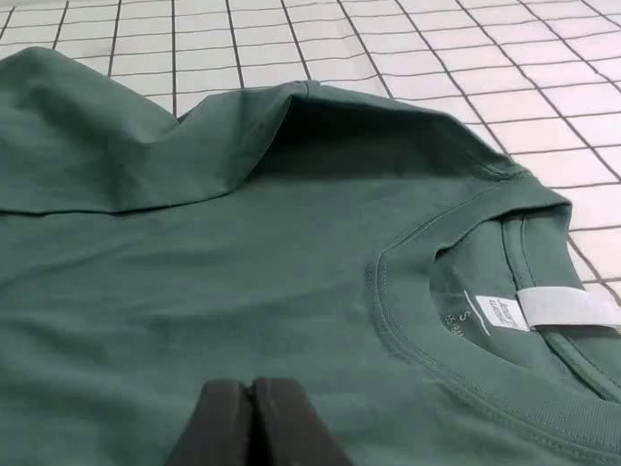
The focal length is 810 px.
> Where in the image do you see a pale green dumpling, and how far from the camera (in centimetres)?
not found
> Depth to the collar located at (528, 410), please. In centimetres, please. Just the number.
31.5
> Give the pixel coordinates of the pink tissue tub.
not found
